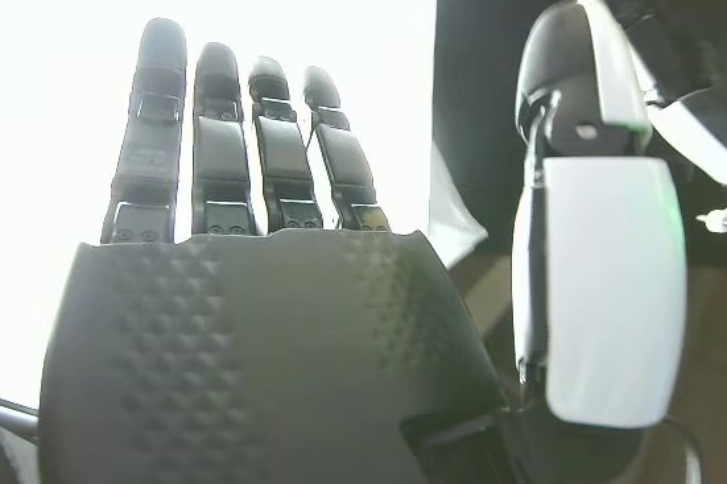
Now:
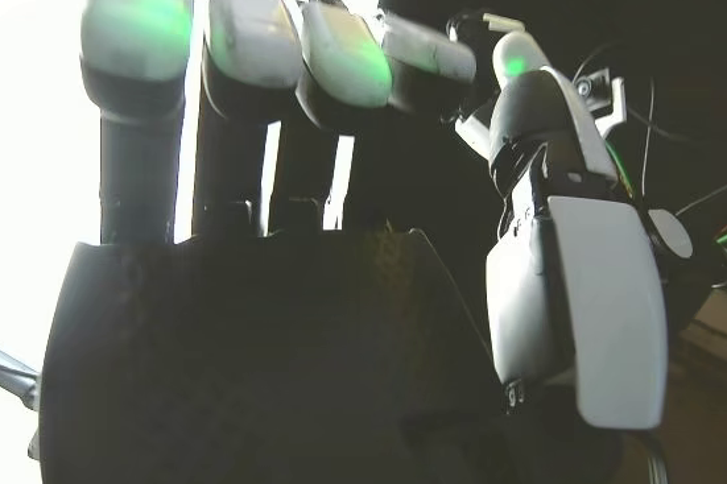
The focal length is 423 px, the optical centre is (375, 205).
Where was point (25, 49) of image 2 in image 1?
[74, 205]
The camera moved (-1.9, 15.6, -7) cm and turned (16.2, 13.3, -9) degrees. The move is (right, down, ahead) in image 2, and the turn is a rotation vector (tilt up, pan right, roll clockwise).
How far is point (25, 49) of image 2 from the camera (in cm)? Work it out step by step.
Same point in image 1: (74, 205)
Lens distortion: too large to triangulate
Estimated depth: about 30.6 cm
